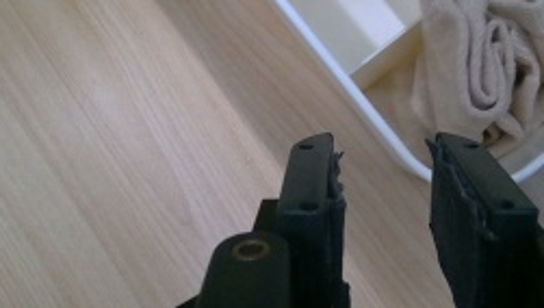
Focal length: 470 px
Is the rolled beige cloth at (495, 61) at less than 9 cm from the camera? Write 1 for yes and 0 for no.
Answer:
0
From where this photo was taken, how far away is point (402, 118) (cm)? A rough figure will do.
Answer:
about 19 cm
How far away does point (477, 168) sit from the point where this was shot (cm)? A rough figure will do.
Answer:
about 8 cm
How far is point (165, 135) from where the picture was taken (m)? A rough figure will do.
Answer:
about 0.23 m
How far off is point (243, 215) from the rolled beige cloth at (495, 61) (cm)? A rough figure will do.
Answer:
about 13 cm
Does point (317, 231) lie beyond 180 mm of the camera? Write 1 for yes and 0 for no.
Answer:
0
